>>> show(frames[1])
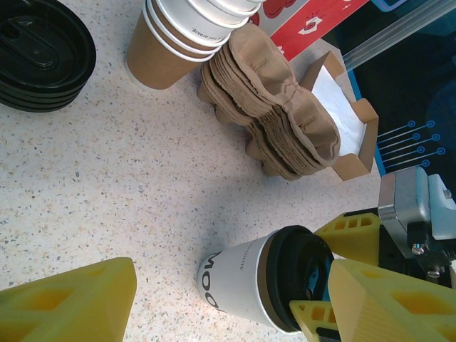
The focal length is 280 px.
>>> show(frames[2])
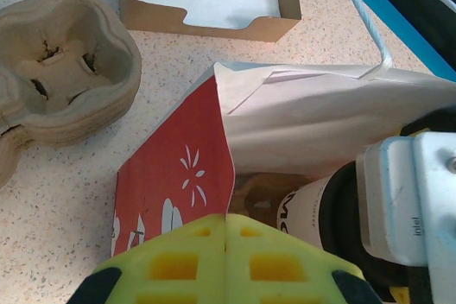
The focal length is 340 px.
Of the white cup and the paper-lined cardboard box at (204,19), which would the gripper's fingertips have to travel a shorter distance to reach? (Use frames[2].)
white cup
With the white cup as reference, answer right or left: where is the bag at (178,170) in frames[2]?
left
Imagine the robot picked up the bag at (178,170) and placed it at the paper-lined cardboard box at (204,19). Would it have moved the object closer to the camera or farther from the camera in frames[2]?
farther
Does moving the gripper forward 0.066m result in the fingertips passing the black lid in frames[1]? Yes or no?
no
